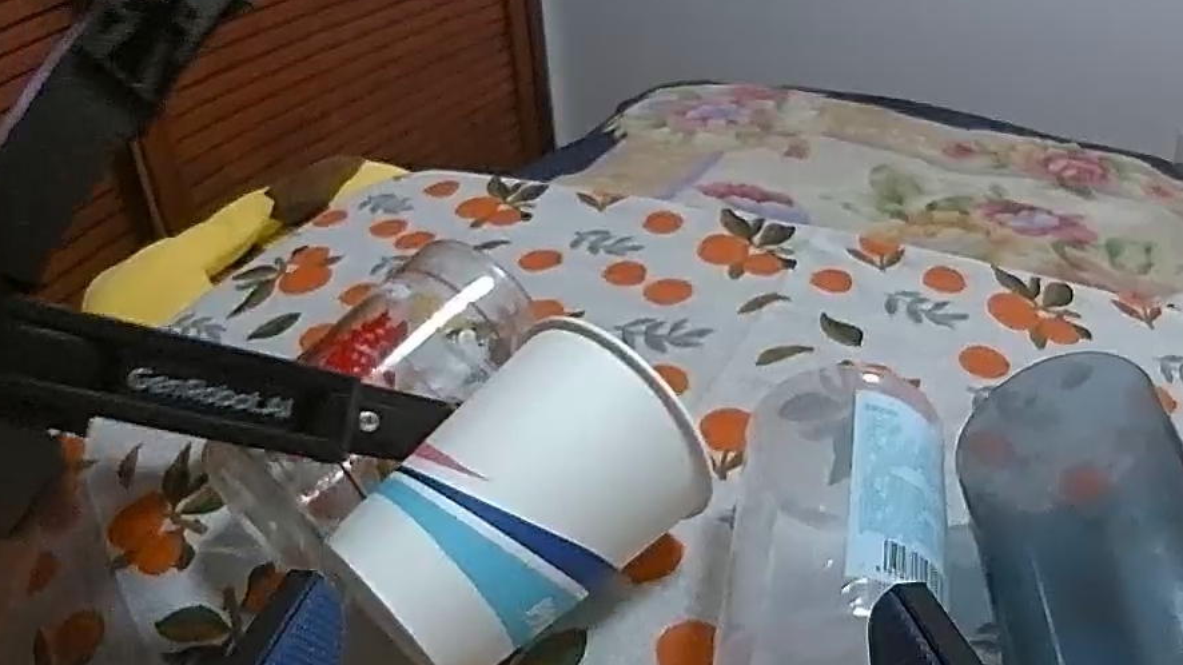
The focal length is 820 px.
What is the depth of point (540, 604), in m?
0.18
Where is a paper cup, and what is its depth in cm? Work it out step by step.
Position in the image: (572, 458)
Endpoints: (390, 635), (660, 379)
Size in the image = sqrt((660 - 390)^2 + (635 - 379)^2) = 372 px
True size ≈ 8.9 cm
Distance from the camera = focal length * true size / size in the image = 820 * 8.9 / 372 = 19.6 cm
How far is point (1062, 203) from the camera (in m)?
1.02
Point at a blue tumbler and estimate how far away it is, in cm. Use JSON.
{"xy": [1106, 554], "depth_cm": 15.5}
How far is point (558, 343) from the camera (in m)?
0.22
